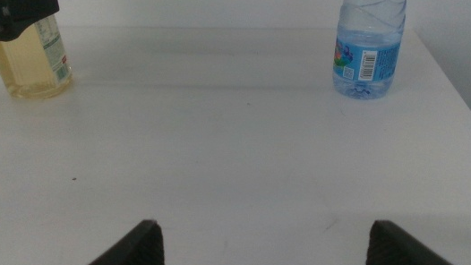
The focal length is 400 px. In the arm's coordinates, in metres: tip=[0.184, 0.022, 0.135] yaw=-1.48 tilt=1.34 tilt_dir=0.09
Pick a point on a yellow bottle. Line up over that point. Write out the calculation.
Yellow bottle: pixel (31, 63)
Where the gripper would land: below the image
Gap right in the image ≈ -0.229 m
Gap up in the image ≈ 0.311 m
Image right, in the arm's axes = (cos(yaw), sin(yaw)) = (cos(-1.48), sin(-1.48)) = (0.091, -0.996)
Image up, in the arm's axes = (-sin(yaw), cos(yaw)) = (0.996, 0.091)
Move = gap right × image right + gap up × image up = -0.229 × (0.091, -0.996) + 0.311 × (0.996, 0.091) = (0.289, 0.256) m
Goal = tip + move = (0.184, 0.022) + (0.289, 0.256) = (0.473, 0.278) m
Length of the move = √(0.289² + 0.256²) = 0.386 m
Lined up to begin with (within 0.02 m)? 0.386 ≥ 0.02, so no
